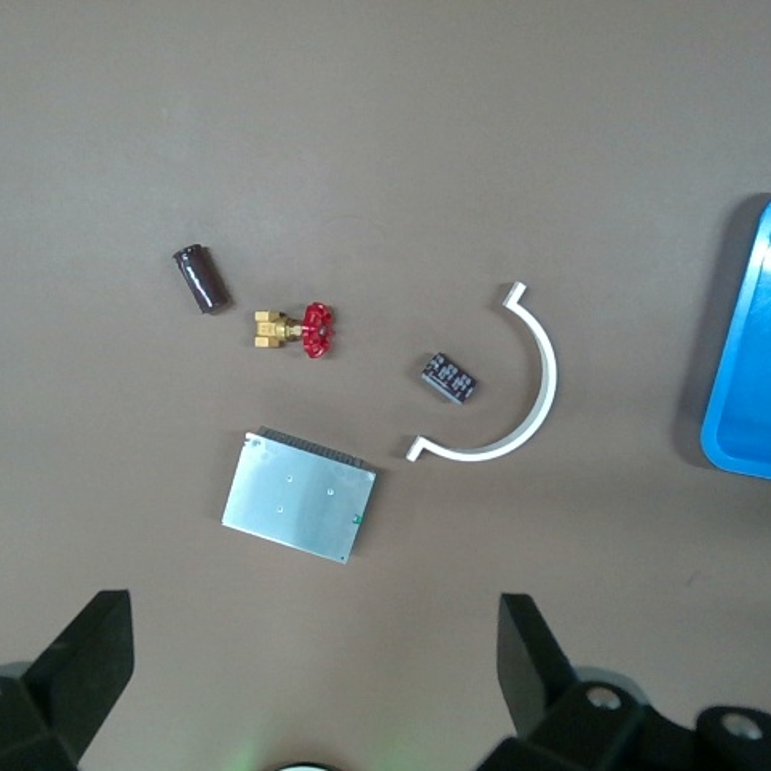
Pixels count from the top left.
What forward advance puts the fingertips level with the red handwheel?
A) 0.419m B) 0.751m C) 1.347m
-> A)
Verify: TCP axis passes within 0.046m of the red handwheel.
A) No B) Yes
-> A)
